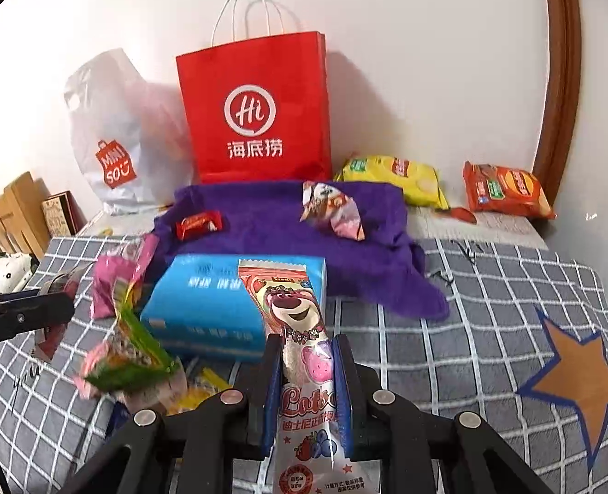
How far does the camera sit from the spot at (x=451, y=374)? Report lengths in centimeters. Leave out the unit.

20.1

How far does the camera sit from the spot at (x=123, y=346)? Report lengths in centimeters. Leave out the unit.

18.6

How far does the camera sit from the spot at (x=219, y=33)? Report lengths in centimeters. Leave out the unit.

40.4

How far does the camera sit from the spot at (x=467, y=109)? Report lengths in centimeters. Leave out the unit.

43.4

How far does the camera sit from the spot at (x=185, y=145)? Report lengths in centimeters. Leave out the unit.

47.8

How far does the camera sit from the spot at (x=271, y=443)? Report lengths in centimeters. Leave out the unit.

6.5

